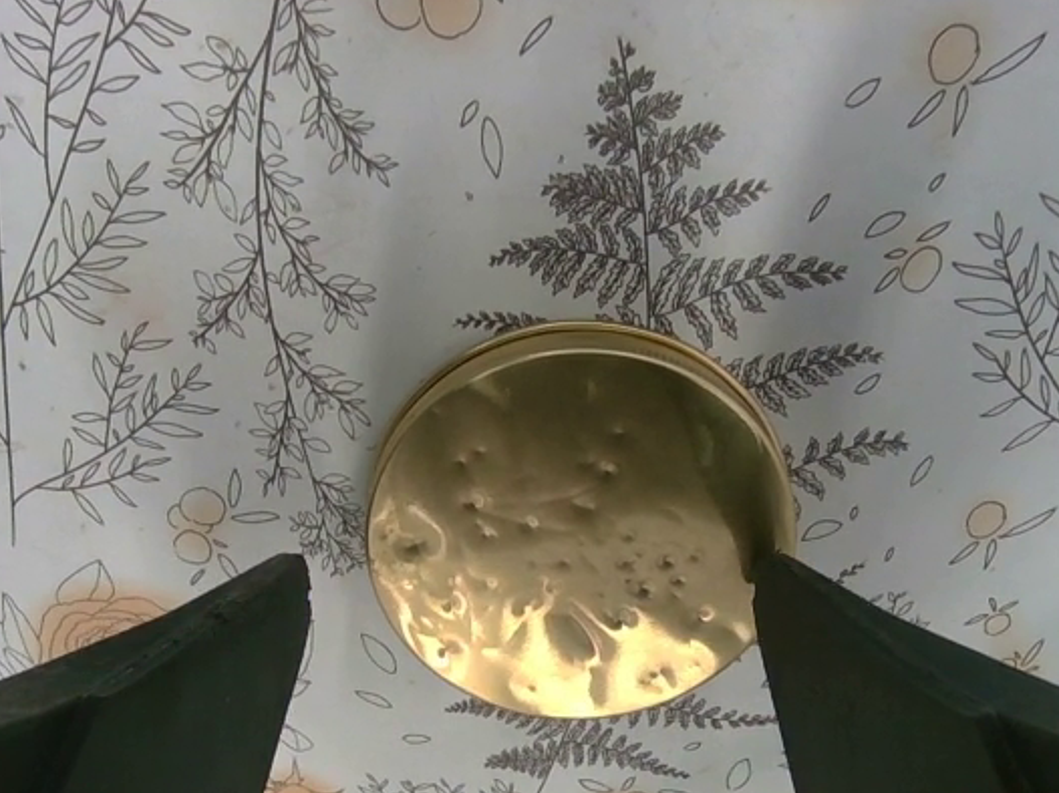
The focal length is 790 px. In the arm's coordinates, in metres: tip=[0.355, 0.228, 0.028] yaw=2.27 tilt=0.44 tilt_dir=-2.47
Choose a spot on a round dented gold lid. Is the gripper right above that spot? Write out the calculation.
Round dented gold lid: pixel (584, 496)
Going straight down, the gripper lands at: (531, 571)
Offset right in the picture ≈ 0.009 m
Offset up in the picture ≈ 0.017 m
Picture right, in the arm's axes = (cos(yaw), sin(yaw)) = (cos(2.27), sin(2.27)) = (-0.644, 0.765)
Picture up, in the arm's axes = (-sin(yaw), cos(yaw)) = (-0.765, -0.644)
Move = offset right × picture right + offset up × picture up = 0.009 × (-0.644, 0.765) + 0.017 × (-0.765, -0.644) = (-0.019, -0.004) m
New position = tip + move = (0.355, 0.228) + (-0.019, -0.004) = (0.336, 0.224) m
Length of the move = √((-0.019)² + (-0.004)²) = 0.019 m
Lined up (within 0.02 m)? 0.019 < 0.02, so yes
